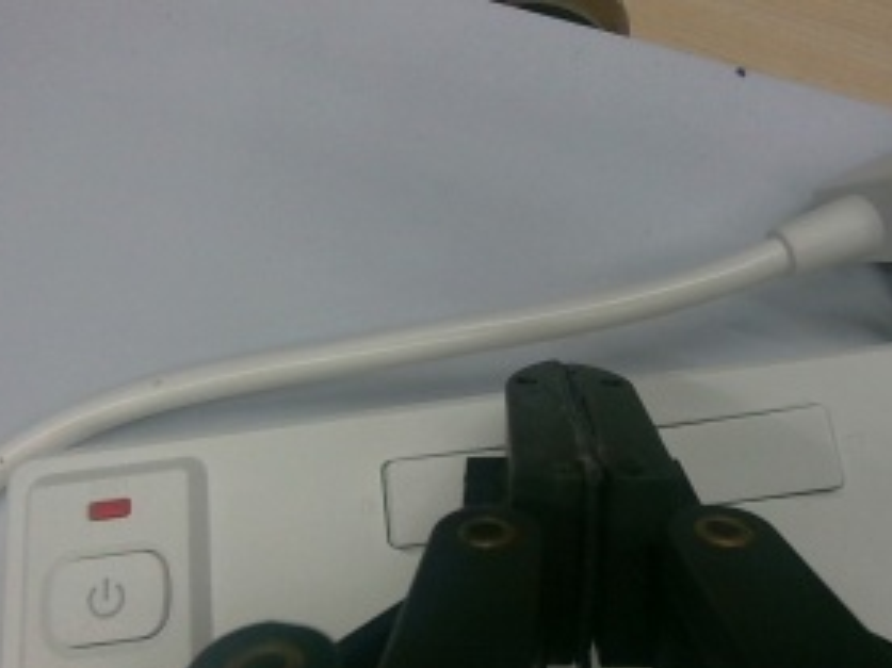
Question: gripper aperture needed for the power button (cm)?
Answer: 1.3 centimeters.

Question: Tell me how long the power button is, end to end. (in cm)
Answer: 1.8 centimeters.

